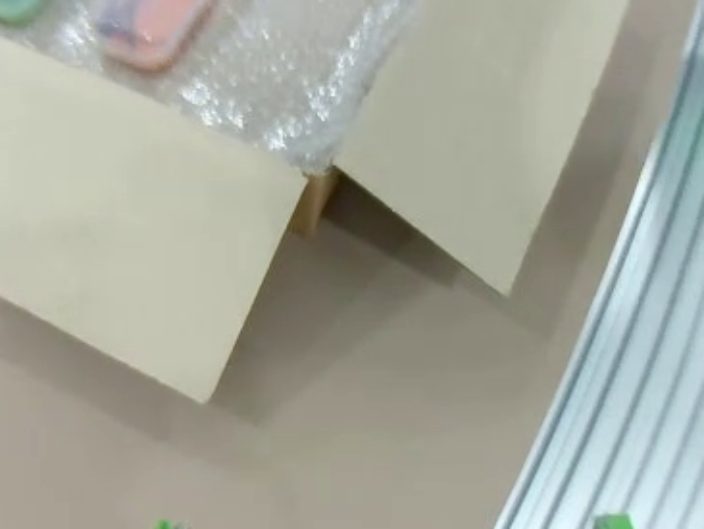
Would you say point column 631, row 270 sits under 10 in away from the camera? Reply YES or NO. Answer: NO
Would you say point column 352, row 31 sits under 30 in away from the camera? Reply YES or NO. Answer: YES
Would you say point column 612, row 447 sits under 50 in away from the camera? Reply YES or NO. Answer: YES
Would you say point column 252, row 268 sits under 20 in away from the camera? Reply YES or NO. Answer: YES
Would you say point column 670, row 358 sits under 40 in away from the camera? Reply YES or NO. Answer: YES
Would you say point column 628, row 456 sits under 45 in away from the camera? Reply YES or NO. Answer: YES
